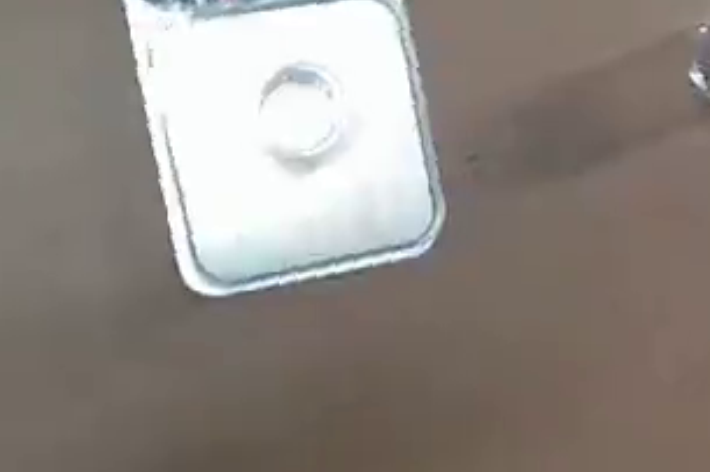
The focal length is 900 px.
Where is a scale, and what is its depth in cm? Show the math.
Pixel: (275, 66)
Endpoints: (147, 113), (415, 61)
Span in pixels = sqrt((415 - 147)**2 + (113 - 61)**2) = 273 px
True span ~ 14.7 cm
Depth = focal length * true span / span in pixels = 900 * 14.7 / 273 = 48.5 cm
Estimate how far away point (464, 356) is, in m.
0.564
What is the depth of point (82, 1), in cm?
47.8
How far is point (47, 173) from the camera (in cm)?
48.0
